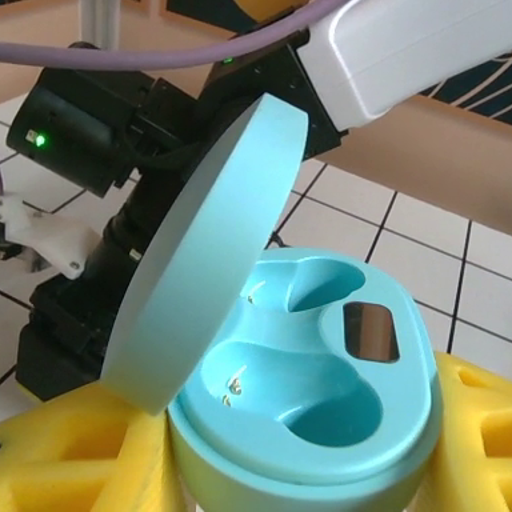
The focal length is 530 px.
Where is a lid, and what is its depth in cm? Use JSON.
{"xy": [204, 251], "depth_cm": 6.1}
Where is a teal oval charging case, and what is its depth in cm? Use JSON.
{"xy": [287, 359], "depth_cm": 7.8}
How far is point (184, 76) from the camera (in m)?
0.802
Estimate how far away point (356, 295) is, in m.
0.093
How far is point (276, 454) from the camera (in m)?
0.062
